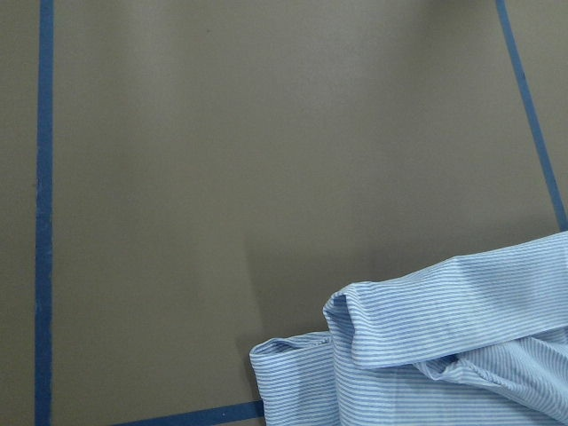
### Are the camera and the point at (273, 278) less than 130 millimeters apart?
no

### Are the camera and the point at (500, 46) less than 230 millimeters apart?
no

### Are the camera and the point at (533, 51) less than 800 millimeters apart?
yes

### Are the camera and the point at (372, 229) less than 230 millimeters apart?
no

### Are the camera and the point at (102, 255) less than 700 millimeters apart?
yes

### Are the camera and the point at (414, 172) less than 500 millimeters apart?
yes

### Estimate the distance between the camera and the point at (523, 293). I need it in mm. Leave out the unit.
281

